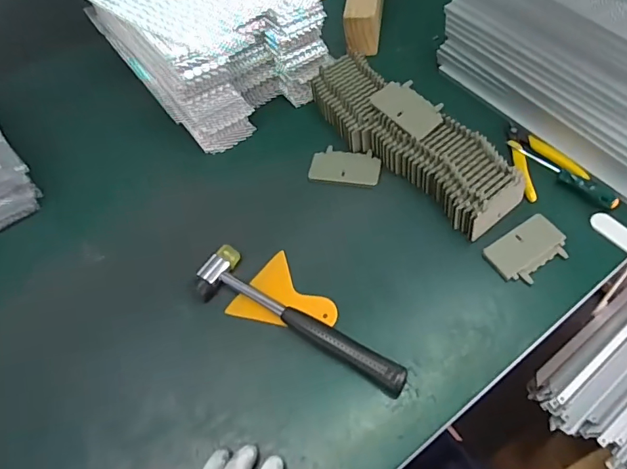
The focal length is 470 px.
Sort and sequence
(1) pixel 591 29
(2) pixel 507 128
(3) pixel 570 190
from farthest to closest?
(2) pixel 507 128, (3) pixel 570 190, (1) pixel 591 29

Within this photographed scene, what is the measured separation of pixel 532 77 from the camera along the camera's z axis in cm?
53.9

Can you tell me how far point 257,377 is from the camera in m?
0.476

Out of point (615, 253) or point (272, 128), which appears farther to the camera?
point (272, 128)

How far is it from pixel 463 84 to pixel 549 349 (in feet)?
1.252

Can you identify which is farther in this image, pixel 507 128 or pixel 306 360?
pixel 507 128

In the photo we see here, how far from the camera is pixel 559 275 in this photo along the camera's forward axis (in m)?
0.476

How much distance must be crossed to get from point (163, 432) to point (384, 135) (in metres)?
0.379

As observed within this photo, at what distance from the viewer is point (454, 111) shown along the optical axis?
0.618m

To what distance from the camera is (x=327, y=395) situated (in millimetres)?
453

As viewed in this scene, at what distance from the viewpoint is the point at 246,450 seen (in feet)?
1.396

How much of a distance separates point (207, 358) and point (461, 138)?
0.360m

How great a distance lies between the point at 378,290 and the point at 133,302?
256 mm

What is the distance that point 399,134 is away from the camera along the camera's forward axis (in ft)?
1.778

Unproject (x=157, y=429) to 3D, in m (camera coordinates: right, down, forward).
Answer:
(-0.137, 0.174, 0.459)

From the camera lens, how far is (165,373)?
48.7 centimetres

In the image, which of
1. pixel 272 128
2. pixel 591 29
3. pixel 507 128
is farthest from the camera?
pixel 272 128

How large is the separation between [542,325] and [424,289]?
121 millimetres

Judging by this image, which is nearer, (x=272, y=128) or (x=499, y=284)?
(x=499, y=284)

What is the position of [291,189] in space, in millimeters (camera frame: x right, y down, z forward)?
(-26, -57, 587)

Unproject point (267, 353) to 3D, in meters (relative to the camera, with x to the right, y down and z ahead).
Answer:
(-0.043, 0.115, 0.483)

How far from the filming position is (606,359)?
0.565 meters

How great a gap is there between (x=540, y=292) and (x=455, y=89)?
12.26 inches
